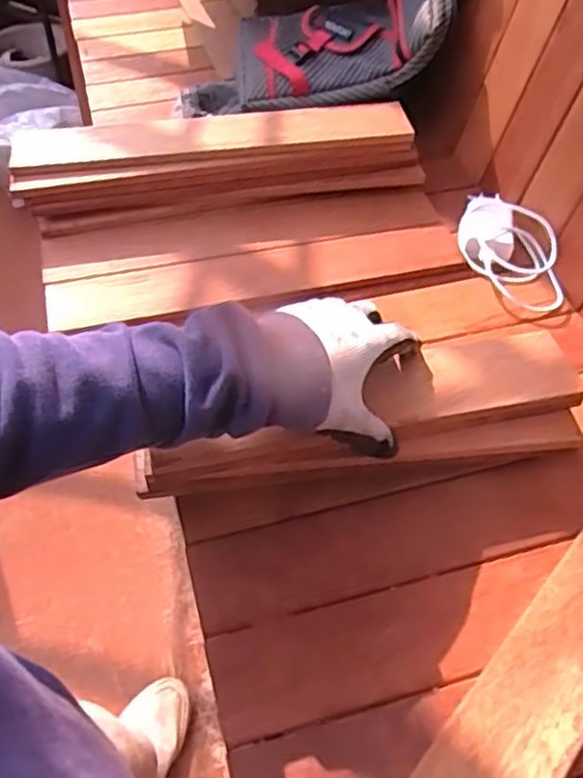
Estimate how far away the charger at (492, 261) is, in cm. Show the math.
Edge pixels: (464, 209), (564, 301)
Actual span ~ 14.2 cm
Span in pixels = sqrt((564 - 464)**2 + (301 - 209)**2) = 136 px
Focal length ~ 690 px
Depth = focal length * actual span / span in pixels = 690 * 14.2 / 136 = 72.0 cm
